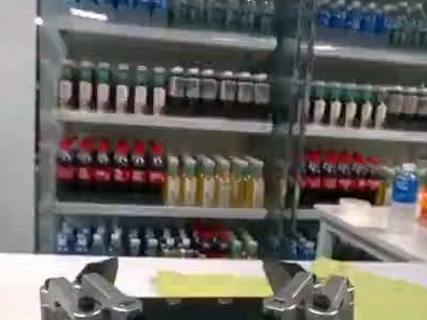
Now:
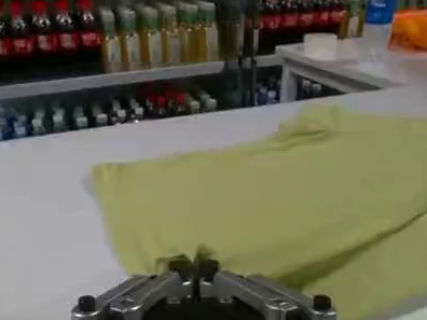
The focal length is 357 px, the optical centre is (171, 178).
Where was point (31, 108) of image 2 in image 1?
[94, 223]
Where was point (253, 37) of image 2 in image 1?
[295, 193]
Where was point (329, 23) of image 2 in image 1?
[365, 190]
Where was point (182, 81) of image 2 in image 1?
[228, 221]
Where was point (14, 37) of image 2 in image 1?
[97, 167]
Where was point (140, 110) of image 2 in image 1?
[187, 240]
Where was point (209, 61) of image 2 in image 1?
[254, 208]
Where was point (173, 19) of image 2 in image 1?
[226, 170]
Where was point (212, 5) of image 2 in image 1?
[261, 163]
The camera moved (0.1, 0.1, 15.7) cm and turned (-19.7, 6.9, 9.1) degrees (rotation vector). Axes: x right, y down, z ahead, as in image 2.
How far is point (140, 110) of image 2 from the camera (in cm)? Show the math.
In image 1: (187, 240)
Lens distortion: small
Corrected for the turn = (187, 240) rotated by (19.7, -6.9, -9.1) degrees = (143, 117)
Parallax in y = 117 − 110 = 7 px, too small to triangulate
Depth ≈ 134.5 cm
